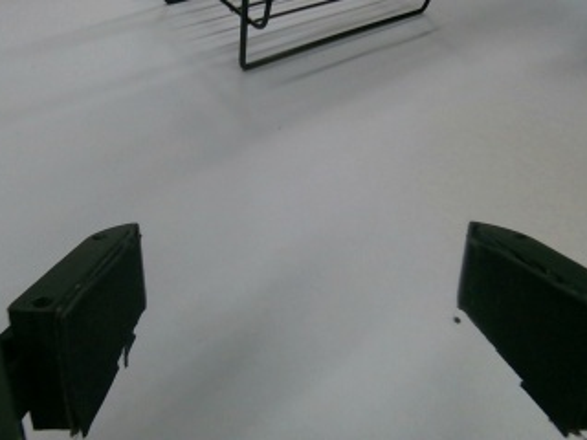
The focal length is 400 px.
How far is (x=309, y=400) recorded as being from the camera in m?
0.145

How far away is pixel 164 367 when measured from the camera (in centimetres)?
14.3

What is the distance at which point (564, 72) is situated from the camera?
1.069 ft

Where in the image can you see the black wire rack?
(310, 22)

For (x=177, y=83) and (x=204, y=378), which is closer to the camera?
(x=204, y=378)

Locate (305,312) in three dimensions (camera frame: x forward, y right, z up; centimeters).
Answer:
(16.6, 0.5, -3.8)

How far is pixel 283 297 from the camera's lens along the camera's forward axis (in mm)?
169

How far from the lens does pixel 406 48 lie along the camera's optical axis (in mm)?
314

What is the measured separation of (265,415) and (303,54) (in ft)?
0.791

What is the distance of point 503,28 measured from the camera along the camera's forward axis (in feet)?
1.178

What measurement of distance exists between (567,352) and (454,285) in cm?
12.0

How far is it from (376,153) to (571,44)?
0.814 feet

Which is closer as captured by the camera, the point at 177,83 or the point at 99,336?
the point at 99,336

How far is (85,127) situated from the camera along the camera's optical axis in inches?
8.30

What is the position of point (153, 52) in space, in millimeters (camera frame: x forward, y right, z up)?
(264, -96, 115)

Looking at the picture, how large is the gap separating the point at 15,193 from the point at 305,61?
0.202 meters

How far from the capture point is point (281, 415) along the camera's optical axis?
0.141 meters

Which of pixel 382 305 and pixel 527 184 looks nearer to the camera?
pixel 382 305
